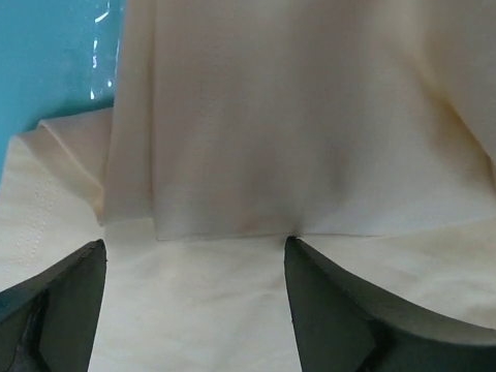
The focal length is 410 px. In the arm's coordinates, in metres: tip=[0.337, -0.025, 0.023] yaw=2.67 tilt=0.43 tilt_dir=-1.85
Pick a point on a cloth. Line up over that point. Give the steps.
Cloth: at (317, 95)
Spot straight below the gripper: (196, 235)
Offset right in the picture: about 0.038 m
Offset up in the picture: about 0.058 m
Picture right, in the arm's axes = (cos(yaw), sin(yaw)) = (cos(2.67), sin(2.67)) = (-0.891, 0.454)
Picture up, in the arm's axes = (-sin(yaw), cos(yaw)) = (-0.454, -0.891)
Move = offset right * picture right + offset up * picture up = 0.038 * (-0.891, 0.454) + 0.058 * (-0.454, -0.891) = (-0.060, -0.034) m
Goal = tip + move = (0.337, -0.025) + (-0.060, -0.034) = (0.277, -0.059) m
Length of the move = sqrt((-0.060)^2 + (-0.034)^2) = 0.069 m
Already lined up (within 0.02 m)? 0.069 >= 0.02, so no
